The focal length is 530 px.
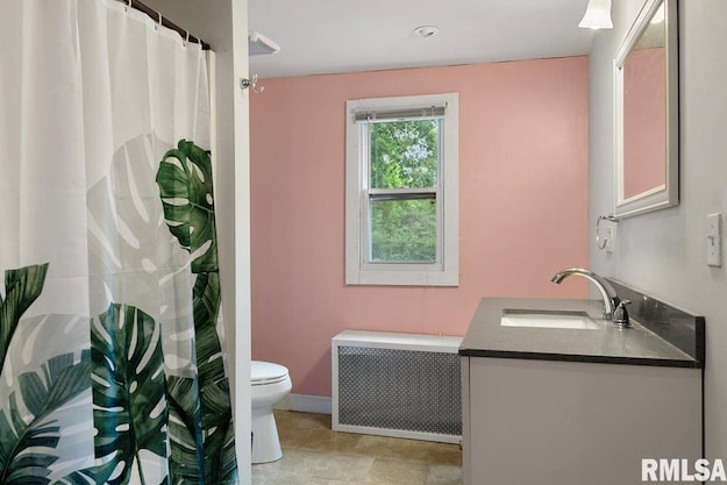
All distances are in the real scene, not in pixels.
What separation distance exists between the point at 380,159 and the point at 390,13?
1035mm

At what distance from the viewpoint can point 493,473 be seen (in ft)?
4.20

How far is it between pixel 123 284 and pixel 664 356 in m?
1.35

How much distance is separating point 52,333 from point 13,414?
0.17 meters

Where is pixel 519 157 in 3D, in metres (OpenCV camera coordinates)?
(0.94, -0.51, 3.16)

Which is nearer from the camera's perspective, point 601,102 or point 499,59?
point 601,102

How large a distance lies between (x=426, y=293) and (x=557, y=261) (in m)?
0.81

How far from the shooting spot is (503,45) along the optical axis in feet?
9.67

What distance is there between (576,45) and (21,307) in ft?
9.56

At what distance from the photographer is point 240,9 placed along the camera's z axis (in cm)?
185

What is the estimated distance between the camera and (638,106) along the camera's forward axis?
1793mm

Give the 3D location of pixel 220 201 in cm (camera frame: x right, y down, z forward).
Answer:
(-49, -14, 181)

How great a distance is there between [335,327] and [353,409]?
1.81 feet

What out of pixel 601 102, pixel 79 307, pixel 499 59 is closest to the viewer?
pixel 79 307

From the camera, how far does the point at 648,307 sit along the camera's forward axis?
5.26ft

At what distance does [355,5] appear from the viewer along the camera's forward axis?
8.09ft

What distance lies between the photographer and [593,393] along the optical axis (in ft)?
4.09

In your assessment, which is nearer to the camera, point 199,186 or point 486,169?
point 199,186

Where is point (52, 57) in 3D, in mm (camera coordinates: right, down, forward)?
(-643, -383, 1091)

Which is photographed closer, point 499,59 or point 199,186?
point 199,186

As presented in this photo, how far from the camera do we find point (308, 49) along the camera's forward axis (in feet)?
9.91

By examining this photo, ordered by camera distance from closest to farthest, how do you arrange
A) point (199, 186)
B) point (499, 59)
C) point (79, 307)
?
point (79, 307)
point (199, 186)
point (499, 59)

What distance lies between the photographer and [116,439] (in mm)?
1278
